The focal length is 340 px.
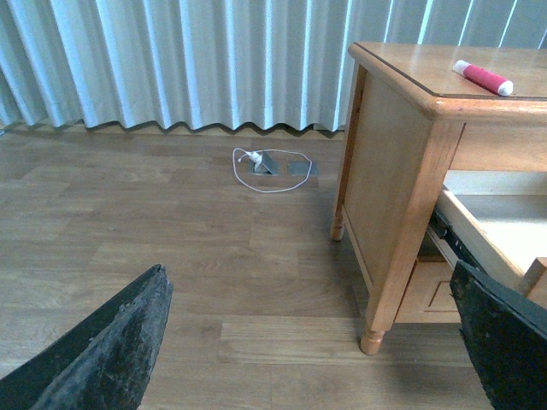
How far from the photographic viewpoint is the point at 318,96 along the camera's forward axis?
1512mm

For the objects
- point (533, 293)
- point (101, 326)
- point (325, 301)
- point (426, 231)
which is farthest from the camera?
point (325, 301)

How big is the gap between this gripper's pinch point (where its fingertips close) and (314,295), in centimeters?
73.0

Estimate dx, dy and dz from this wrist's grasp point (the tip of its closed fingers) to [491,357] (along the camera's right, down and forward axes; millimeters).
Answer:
(44, 14, -20)

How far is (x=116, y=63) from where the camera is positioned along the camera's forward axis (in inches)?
52.78

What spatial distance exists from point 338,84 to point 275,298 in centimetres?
102.1

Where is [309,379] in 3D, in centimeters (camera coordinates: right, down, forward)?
(6.7, 31.4, 62.7)

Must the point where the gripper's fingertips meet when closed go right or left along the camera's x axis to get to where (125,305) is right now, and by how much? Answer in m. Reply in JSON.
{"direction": "left", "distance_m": 0.043}

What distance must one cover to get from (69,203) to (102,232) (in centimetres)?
20.8

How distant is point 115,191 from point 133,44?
0.626 meters

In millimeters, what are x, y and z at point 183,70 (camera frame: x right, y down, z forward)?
(-368, -569, 1386)

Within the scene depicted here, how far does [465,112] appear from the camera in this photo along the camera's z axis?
365 mm

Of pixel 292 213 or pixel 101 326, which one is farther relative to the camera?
pixel 292 213

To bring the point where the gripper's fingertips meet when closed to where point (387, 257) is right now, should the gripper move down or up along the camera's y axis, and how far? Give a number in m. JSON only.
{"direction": "down", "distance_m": 0.052}

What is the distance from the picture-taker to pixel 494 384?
0.267 feet

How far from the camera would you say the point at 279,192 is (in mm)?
1178

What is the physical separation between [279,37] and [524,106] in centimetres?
116.5

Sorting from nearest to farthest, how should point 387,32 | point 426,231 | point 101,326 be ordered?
point 101,326 → point 426,231 → point 387,32

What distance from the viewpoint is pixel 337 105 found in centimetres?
149.6

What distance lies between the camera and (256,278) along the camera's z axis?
84.0cm

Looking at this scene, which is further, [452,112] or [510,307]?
[452,112]

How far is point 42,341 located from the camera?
2.218 feet

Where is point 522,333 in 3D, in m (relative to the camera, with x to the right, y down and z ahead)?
(0.054, 0.027, 0.073)

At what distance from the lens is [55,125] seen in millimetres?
1475

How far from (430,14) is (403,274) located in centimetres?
119.7

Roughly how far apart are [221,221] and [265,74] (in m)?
0.713

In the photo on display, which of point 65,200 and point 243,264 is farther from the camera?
point 65,200
